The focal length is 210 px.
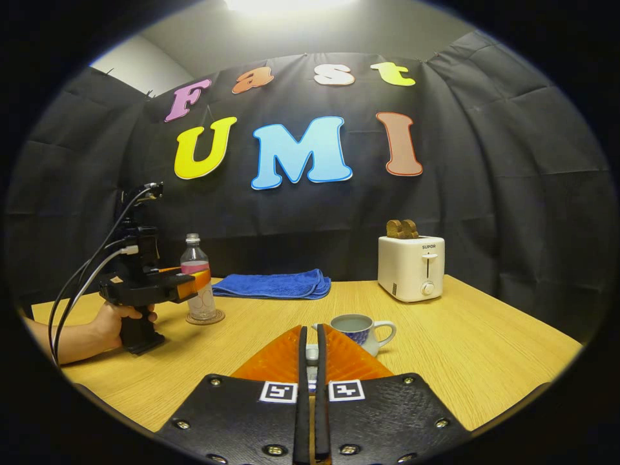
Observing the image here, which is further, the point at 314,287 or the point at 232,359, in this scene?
the point at 314,287

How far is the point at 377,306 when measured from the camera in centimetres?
43.0

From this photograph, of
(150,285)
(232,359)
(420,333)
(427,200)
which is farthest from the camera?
(427,200)

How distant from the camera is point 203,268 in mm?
344

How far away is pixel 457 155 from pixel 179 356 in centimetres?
103.1

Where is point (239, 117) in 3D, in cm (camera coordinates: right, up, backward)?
(-30.0, 56.0, -71.9)

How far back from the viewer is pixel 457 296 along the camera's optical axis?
40.2 centimetres

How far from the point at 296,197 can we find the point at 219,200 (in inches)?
11.18

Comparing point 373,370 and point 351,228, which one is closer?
point 373,370

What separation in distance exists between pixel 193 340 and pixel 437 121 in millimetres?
1126

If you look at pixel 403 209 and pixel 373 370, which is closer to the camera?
pixel 373 370

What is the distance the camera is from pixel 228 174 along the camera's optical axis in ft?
2.29

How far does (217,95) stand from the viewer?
0.75m

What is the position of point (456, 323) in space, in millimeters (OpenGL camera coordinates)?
(270, -188, -275)

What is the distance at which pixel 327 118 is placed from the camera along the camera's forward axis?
684mm

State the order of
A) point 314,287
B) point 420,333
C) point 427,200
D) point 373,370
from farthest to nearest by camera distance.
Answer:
point 427,200
point 314,287
point 420,333
point 373,370

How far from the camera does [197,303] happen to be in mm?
344

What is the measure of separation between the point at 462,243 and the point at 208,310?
80.6 cm

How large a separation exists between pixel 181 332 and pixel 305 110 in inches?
35.40

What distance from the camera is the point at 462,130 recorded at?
56.9cm

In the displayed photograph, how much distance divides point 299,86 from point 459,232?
0.96 meters

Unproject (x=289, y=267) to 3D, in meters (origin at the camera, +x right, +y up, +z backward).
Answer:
(-0.069, -0.133, -0.691)

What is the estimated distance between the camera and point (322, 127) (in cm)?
68.2
